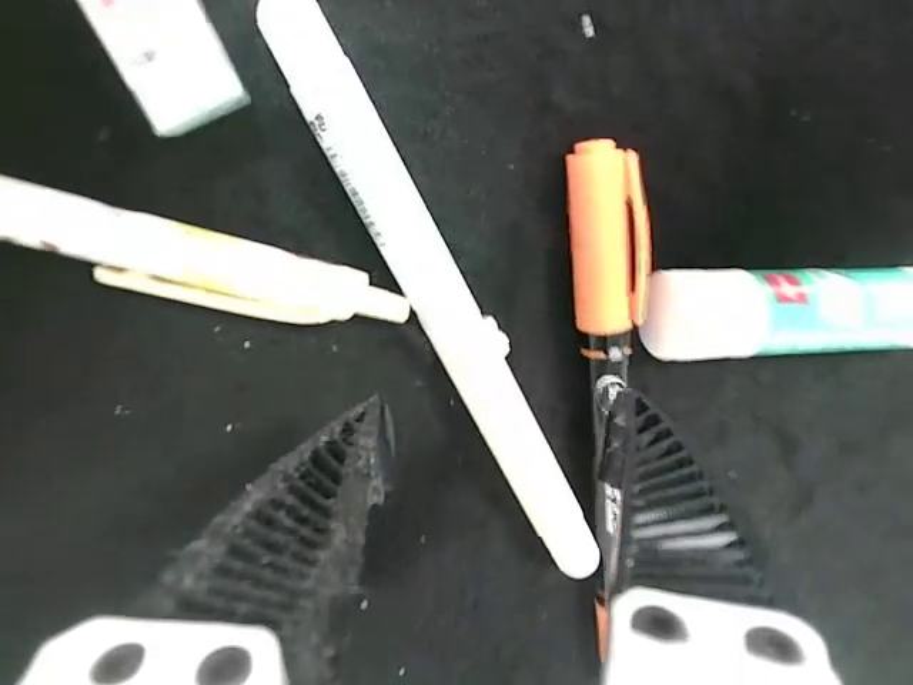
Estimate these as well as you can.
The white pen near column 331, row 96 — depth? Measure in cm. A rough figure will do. 12
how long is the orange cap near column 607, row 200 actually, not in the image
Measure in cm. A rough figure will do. 4
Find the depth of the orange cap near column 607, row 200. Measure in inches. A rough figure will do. 5
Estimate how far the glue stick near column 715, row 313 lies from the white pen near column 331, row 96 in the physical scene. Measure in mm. 92
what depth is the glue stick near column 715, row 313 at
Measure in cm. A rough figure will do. 14
